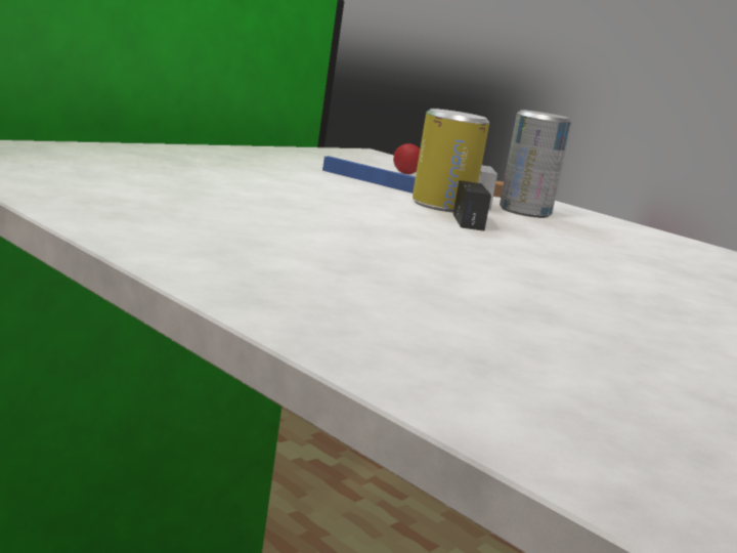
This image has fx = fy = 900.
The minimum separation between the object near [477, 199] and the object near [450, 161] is 1cm.
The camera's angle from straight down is 75°.
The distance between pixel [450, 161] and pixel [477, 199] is 9cm.
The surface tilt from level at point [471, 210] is 90°.
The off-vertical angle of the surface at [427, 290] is 90°.
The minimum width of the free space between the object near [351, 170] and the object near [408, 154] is 10cm.
